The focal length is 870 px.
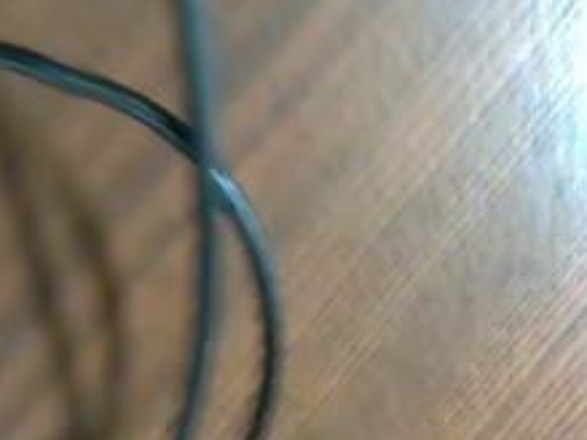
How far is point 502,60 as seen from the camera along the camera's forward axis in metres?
0.17

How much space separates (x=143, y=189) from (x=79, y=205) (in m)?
0.01

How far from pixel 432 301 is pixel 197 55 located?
0.215ft

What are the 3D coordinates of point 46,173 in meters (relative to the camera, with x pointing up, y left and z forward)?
(0.008, 0.044, 0.152)

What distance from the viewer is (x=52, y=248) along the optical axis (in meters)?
0.15

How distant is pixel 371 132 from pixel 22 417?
0.276 feet

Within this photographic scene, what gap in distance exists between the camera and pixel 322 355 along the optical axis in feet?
0.56

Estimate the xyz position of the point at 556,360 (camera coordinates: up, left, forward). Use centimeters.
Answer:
(-2.8, -5.1, 18.2)

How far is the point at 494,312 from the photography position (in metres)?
0.18

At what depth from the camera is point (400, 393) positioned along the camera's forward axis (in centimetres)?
17.5

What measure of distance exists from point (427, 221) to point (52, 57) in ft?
0.25

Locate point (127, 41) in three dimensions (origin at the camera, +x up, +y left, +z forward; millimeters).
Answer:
(31, 30, 151)

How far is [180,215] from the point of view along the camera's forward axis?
0.16 meters

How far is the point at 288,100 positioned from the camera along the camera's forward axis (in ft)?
0.52

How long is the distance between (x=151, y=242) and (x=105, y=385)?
29 mm

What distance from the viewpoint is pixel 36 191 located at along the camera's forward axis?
152 mm

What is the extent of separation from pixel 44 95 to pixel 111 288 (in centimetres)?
3.7

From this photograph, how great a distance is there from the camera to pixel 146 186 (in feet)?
0.51
